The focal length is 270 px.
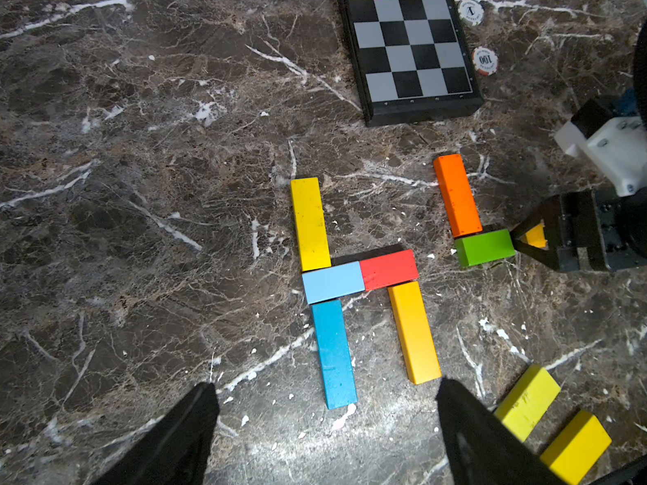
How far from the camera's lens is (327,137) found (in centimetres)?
31.8

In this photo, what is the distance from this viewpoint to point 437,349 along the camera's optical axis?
0.295 metres

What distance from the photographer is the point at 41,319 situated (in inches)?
9.72

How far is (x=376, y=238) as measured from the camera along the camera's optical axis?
30.6cm

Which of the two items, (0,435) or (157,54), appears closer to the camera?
(0,435)

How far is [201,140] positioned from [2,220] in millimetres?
191

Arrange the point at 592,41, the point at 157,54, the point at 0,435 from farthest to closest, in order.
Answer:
the point at 592,41
the point at 157,54
the point at 0,435

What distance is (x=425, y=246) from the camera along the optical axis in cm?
31.3

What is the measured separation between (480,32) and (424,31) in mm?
116

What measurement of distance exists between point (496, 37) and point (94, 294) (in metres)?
0.568

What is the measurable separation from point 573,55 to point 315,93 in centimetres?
39.4

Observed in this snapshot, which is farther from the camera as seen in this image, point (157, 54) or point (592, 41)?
point (592, 41)

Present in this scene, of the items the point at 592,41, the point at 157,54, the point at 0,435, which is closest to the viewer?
the point at 0,435

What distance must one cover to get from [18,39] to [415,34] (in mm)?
436

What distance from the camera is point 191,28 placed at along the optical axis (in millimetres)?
316

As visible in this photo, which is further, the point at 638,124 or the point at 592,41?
the point at 592,41

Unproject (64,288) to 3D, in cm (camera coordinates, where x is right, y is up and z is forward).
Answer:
(-23.8, -4.0, 25.3)

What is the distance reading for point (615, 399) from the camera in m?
0.315

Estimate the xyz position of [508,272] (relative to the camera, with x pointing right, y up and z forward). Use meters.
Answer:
(0.217, -0.033, 0.323)

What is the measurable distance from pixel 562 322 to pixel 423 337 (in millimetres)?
182

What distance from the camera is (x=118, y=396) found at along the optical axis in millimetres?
246

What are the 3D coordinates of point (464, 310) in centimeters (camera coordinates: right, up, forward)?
(15.6, -7.0, 30.8)

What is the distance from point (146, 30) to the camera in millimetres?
307
